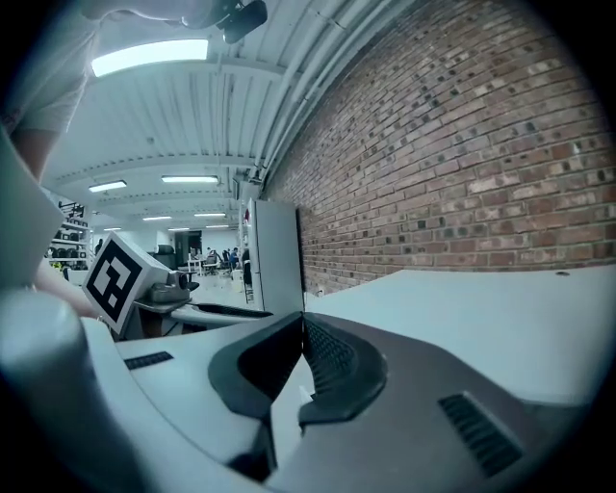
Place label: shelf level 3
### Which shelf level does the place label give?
Shelf level 3

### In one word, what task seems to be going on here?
Testing

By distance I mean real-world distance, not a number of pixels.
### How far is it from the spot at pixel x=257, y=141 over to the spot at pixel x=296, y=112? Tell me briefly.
They're about 1.21 m apart.

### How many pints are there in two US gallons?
There are 16 US pints in two US gallons.

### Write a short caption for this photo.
Gripper's view of a bright workshop

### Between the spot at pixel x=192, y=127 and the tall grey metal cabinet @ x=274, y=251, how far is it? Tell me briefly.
Somewhere around 2.37 m.

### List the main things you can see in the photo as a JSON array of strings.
["gripper jaws", "brick wall", "tall cabinet", "black and white square marker", "ceiling lights", "white tabletop", "shelves", "people in the background"]

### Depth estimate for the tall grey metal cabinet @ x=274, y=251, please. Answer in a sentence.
The camera is 1.64 m from the tall grey metal cabinet @ x=274, y=251.

